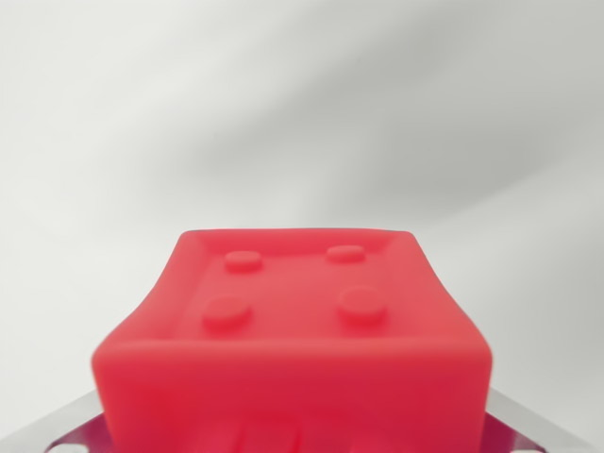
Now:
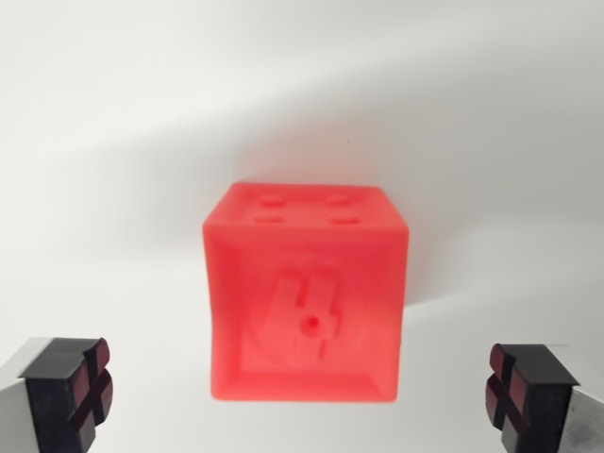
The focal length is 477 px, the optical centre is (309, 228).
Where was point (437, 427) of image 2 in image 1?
out of view
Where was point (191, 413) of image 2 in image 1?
[463, 94]
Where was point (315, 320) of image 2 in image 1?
out of view
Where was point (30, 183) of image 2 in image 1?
out of view
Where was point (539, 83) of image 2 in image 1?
out of view
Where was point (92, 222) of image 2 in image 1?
out of view
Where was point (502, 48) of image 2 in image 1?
out of view
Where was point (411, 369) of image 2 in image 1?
out of view
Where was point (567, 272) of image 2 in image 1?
out of view
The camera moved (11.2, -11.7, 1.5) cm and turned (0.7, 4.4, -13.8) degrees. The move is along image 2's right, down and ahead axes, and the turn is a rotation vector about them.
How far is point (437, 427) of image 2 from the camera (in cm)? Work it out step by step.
In image 1: out of view, so can't triangulate
Estimated depth ≈ 20.2 cm
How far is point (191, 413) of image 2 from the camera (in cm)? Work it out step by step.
In image 1: (463, 94)
Lens distortion: small
With the camera's turn undone = (463, 94) rotated by (-0.7, -4.4, 13.8) degrees = (449, 138)
Shift in y = 138 − 413 = -275 px
Pixels from centre = 138 − 228 = -90 px
Depth = (focal length × move down − pixels from centre × move ahead) / shift = (477 × (-11.7) − (-90) × 1.5) / (-275) = (-5580.9 − (-135)) / (-275) = -5445.9 / (-275) = 19.8 cm
